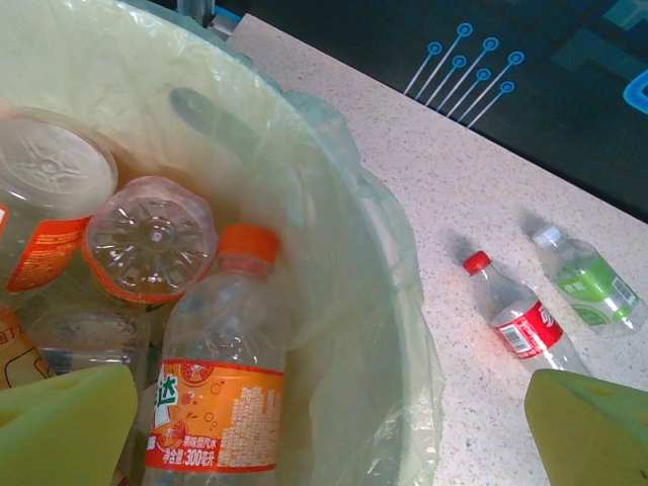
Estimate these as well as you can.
Kindly provide the distance between the surface at (154,88) and the surface at (331,291).
Answer: 118 millimeters
Kindly provide the distance between the surface at (520,209) and the surface at (84,181).
Answer: 549 millimeters
Kindly provide the distance between the surface at (13,145) and the surface at (17,158).
Answer: 8 millimeters
Which of the two, the surface at (520,209) or the surface at (17,158), is further from the camera?
Answer: The surface at (520,209)
Determine whether the surface at (546,384) or the surface at (154,88) is closer to the camera.
Answer: The surface at (546,384)
what is distance of the surface at (84,181) to the camera
Answer: 196 millimeters
